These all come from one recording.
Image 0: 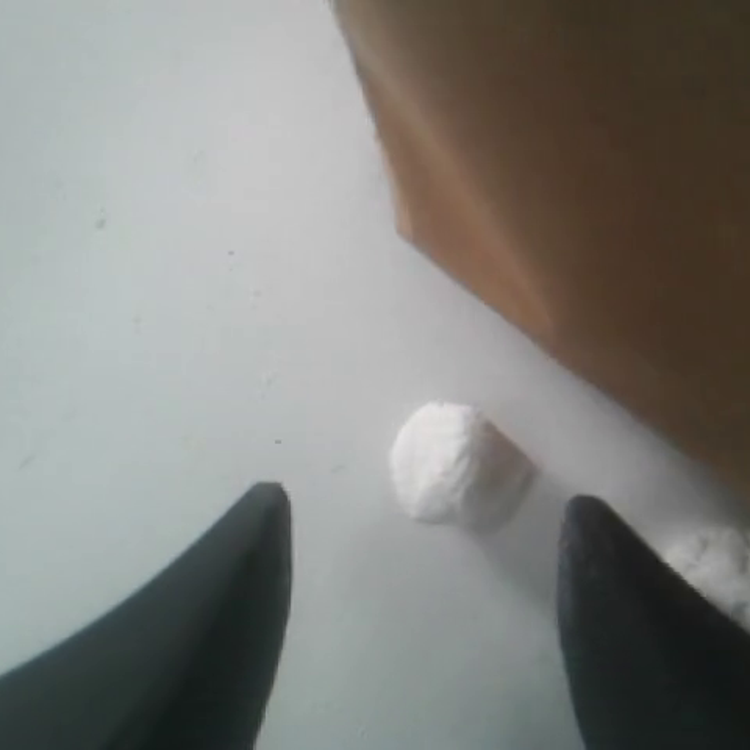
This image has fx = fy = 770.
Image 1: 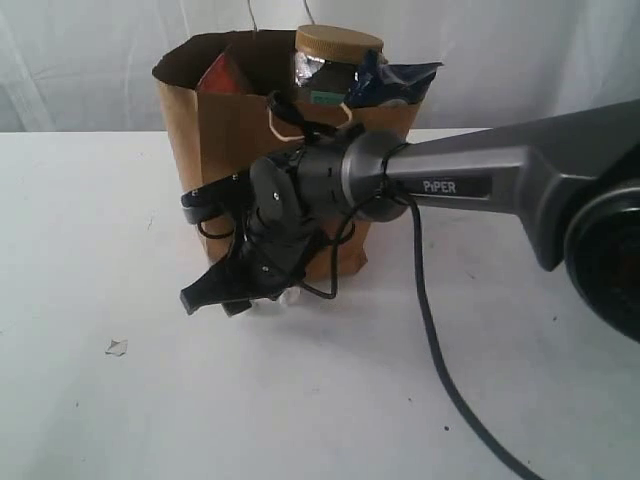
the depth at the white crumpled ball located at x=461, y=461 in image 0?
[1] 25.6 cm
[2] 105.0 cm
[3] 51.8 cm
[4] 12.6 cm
4
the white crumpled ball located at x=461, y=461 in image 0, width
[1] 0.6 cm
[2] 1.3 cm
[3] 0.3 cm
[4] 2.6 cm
4
